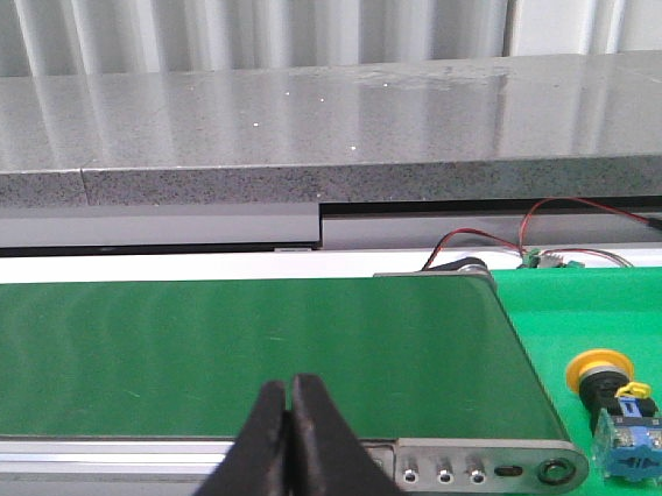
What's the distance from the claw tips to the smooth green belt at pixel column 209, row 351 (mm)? 214
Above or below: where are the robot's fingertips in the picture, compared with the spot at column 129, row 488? above
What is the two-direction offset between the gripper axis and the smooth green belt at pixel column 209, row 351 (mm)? left by 47 and down by 88
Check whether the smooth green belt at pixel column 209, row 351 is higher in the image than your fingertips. yes
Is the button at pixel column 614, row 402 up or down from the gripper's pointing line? down
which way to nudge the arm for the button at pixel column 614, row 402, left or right right
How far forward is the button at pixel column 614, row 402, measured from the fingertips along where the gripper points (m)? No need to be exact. 0.18
